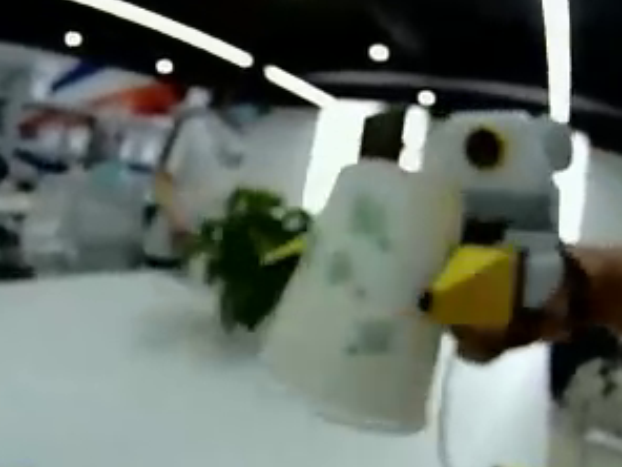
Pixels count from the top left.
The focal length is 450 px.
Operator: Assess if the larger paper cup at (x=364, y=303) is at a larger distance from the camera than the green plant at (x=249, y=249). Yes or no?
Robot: no
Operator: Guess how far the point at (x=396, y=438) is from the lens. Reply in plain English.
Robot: I'd say 598 mm.
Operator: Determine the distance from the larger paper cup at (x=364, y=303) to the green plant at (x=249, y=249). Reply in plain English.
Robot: Approximately 661 mm.
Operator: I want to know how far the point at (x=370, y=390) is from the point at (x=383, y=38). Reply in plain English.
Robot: Looks like 4812 mm.
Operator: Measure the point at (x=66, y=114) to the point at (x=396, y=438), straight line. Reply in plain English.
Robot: Roughly 5584 mm.
